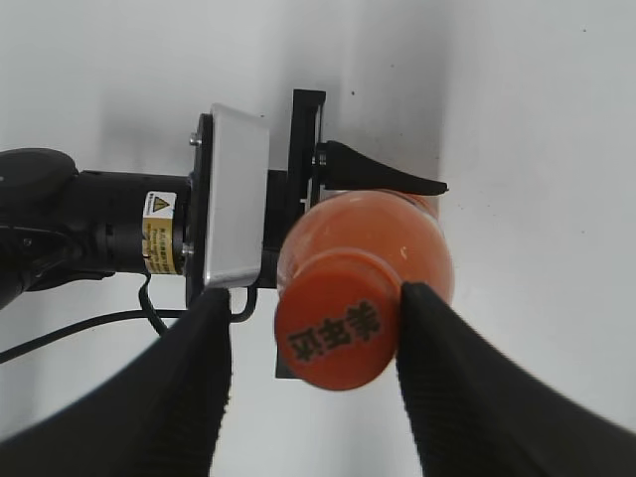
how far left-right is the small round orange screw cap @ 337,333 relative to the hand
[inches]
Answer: 0.2 in right
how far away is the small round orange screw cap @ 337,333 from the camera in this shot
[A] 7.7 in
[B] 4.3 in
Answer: B
